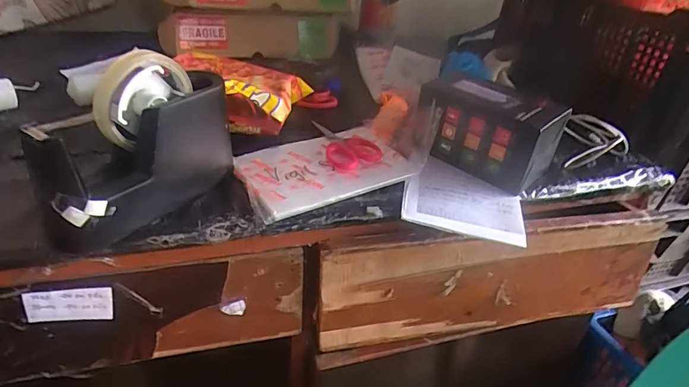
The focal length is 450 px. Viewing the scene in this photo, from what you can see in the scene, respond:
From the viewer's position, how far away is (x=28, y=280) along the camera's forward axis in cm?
37.6

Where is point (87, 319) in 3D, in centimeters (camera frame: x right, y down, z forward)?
(-23.7, 11.6, 41.2)

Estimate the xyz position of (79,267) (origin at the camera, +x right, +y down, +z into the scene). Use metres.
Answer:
(-0.228, 0.064, 0.385)

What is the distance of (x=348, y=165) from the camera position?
494mm

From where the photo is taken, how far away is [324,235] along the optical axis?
451 millimetres

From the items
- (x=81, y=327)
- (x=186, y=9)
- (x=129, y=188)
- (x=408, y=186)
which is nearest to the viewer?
(x=129, y=188)

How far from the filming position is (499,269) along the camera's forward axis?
0.504m

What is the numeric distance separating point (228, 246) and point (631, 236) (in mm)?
461

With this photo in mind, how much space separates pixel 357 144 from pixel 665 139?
1.556 feet

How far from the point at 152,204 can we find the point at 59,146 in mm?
97

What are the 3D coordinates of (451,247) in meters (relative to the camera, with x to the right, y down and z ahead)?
(0.113, 0.058, 0.477)

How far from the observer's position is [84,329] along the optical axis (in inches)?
16.33

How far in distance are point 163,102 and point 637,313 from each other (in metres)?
0.792

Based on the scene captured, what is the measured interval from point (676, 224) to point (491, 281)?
0.439 metres

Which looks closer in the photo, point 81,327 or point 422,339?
point 81,327

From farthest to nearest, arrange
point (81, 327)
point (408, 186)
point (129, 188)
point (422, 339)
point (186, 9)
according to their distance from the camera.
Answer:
point (186, 9) → point (422, 339) → point (408, 186) → point (81, 327) → point (129, 188)

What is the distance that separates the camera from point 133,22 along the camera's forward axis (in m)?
0.801

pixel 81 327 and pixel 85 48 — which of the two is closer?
pixel 81 327

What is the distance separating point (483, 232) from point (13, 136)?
509mm

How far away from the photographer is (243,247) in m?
0.427

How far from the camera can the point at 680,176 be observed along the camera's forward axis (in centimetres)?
68.5

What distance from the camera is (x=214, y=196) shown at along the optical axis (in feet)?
1.432

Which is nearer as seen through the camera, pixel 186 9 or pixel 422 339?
pixel 422 339
